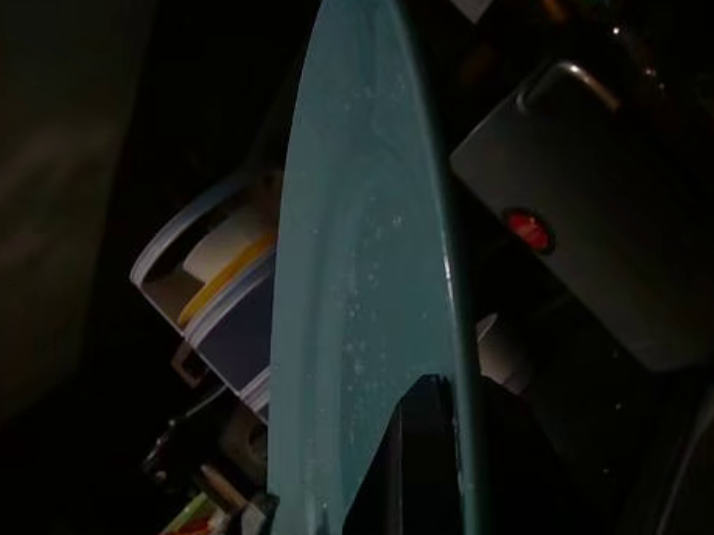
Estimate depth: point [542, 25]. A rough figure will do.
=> Depth: 0.52 m.
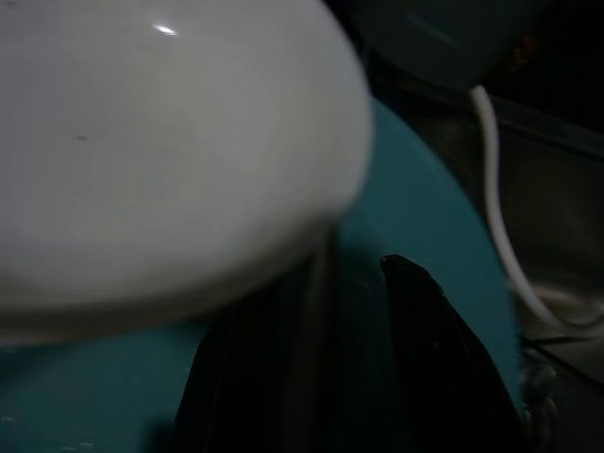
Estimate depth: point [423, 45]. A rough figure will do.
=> Depth: 0.23 m.
